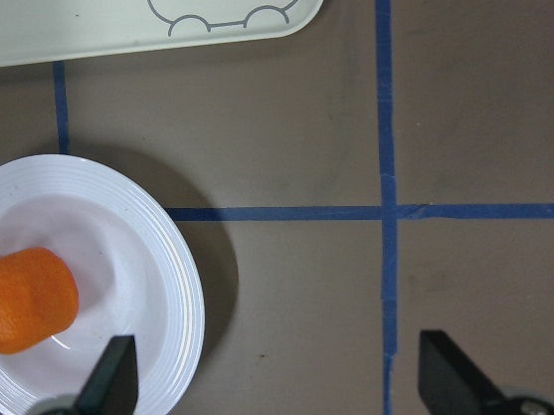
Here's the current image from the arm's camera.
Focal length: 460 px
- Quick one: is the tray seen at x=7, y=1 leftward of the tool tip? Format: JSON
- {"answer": true}
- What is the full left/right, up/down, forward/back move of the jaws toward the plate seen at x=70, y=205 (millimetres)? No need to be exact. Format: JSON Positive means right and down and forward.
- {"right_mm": -141, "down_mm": -15, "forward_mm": 190}
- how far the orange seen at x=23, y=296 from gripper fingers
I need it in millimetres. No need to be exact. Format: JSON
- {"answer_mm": 228}
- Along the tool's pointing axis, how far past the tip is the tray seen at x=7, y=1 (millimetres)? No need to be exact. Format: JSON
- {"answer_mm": 217}
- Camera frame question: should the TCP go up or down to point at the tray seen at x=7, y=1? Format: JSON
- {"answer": "up"}
